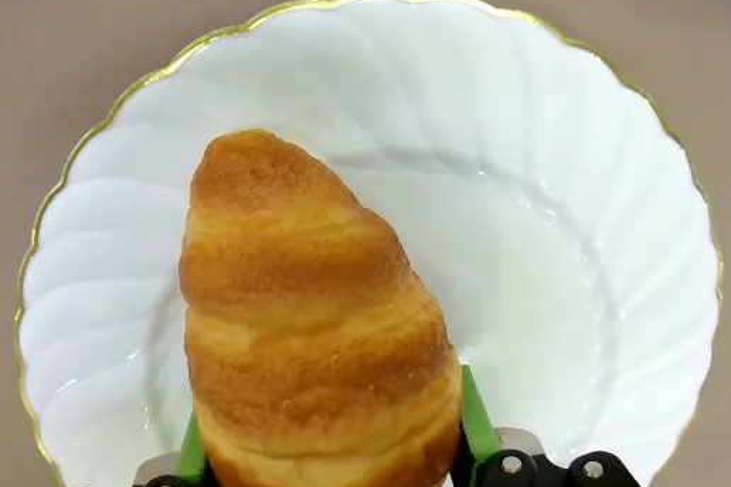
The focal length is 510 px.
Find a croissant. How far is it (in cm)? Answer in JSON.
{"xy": [325, 373], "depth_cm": 10.1}
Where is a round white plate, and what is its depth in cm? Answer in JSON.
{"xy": [531, 183], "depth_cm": 11.9}
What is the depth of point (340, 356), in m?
0.102
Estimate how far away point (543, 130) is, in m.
0.114
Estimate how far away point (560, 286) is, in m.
0.131
